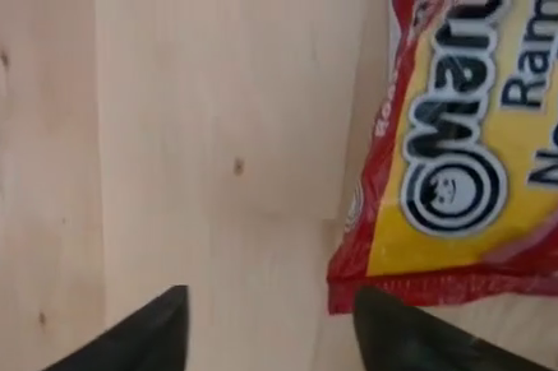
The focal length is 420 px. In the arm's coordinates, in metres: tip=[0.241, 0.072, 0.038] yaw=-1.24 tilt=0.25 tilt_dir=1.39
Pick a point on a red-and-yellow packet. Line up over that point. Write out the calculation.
Red-and-yellow packet: at (496, 140)
Where the gripper would land: (298, 257)
Offset right in the picture ≈ 0.047 m
Offset up in the picture ≈ 0.042 m
Picture right, in the arm's axes = (cos(yaw), sin(yaw)) = (cos(-1.24), sin(-1.24)) = (0.325, -0.946)
Picture up, in the arm's axes = (-sin(yaw), cos(yaw)) = (0.946, 0.325)
Move = offset right × picture right + offset up × picture up = 0.047 × (0.325, -0.946) + 0.042 × (0.946, 0.325) = (0.055, -0.031) m
Target = tip + move = (0.241, 0.072) + (0.055, -0.031) = (0.296, 0.041) m
Length of the move = √(0.055² + (-0.031)²) = 0.063 m
Lined up already (within 0.02 m)? 0.063 ≥ 0.02, so no
